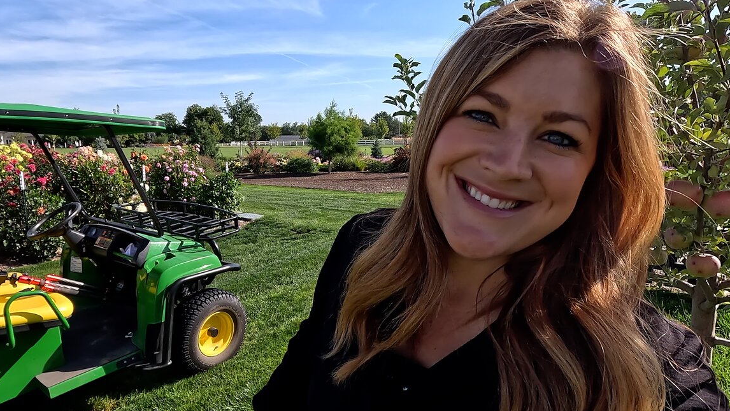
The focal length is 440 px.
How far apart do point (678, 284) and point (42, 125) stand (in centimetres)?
355

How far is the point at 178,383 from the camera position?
3345mm

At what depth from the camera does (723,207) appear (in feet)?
3.77

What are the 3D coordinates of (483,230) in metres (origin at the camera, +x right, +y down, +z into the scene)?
(0.29, 0.06, 1.08)

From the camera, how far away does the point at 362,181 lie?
56.1 ft

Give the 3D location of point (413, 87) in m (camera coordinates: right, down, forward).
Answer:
(0.21, -0.51, 1.92)

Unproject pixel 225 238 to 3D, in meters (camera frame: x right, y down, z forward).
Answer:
(-2.45, 0.58, 7.71)

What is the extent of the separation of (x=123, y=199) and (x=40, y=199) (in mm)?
1390

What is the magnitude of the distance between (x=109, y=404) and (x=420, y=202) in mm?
2999

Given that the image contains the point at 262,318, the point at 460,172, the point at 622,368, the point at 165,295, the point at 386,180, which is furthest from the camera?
the point at 386,180

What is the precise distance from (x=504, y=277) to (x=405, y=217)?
0.33 m

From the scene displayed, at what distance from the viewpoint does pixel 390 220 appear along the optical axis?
1.46 metres

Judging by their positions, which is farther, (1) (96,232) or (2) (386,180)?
(2) (386,180)

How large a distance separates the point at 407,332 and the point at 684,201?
805 millimetres

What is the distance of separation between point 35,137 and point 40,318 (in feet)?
5.34

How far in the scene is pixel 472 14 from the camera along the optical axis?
5.69 ft

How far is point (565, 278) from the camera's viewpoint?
1104mm

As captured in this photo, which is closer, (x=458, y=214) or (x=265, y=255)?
(x=458, y=214)

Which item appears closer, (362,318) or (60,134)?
(362,318)

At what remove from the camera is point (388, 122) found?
45.2 meters

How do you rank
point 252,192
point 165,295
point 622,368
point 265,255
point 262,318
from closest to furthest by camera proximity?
point 622,368 < point 165,295 < point 262,318 < point 265,255 < point 252,192

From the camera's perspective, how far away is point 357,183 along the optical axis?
16.5 meters

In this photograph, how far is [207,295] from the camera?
11.4 feet
